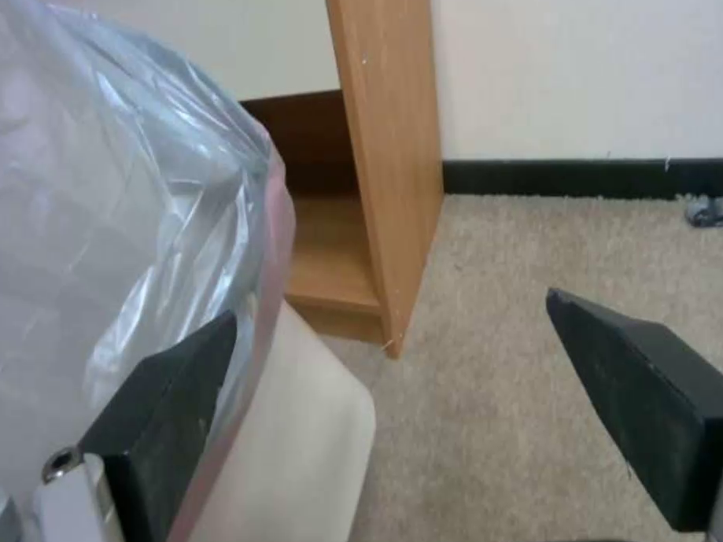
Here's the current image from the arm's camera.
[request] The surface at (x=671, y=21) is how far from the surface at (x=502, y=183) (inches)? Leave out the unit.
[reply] 11.7
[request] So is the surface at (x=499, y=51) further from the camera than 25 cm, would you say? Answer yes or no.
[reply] yes
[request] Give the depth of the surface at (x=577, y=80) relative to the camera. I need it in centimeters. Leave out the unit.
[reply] 60.4
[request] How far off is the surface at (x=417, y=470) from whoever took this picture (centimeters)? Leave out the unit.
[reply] 44.6
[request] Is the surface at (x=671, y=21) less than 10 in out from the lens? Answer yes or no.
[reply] no
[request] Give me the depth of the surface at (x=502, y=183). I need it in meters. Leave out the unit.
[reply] 0.737
